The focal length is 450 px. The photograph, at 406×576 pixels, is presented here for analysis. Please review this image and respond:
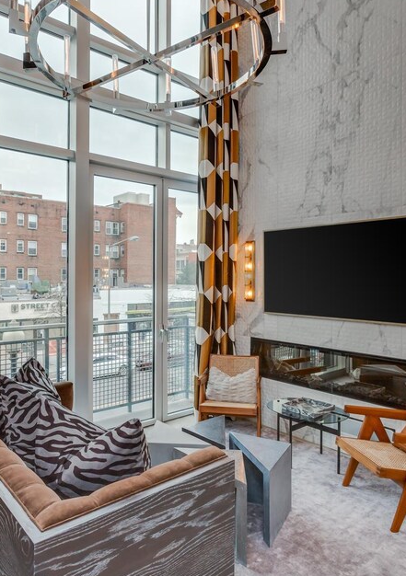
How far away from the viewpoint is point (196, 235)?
450cm

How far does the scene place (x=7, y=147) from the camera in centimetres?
311

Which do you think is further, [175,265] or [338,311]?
[175,265]

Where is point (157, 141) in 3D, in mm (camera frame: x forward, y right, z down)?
(4183, -435, -1419)

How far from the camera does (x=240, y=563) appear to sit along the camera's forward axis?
2335 millimetres

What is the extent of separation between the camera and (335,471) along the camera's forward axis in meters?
3.39

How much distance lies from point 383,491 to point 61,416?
7.43 feet

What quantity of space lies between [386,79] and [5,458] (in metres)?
3.47

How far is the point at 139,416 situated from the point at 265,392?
1.21 metres

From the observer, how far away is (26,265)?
131 inches

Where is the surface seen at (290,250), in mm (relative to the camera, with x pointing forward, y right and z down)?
(4032, 783, -345)

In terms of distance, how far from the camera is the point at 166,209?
424 cm

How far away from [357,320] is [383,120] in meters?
1.56

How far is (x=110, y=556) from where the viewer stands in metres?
1.39

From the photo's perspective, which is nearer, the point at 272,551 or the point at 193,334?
the point at 272,551

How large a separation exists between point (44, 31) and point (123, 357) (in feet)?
9.08

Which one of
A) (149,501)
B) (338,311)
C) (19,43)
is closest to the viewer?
(149,501)

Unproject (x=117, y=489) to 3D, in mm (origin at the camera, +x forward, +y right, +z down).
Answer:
(1473, -273, 631)

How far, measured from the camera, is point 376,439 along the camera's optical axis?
3.43 meters

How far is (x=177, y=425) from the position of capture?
432 centimetres

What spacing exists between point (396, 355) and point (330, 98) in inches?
84.0

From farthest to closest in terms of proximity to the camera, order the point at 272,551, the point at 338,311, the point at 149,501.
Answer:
the point at 338,311 > the point at 272,551 > the point at 149,501

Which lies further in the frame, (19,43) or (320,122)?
(320,122)
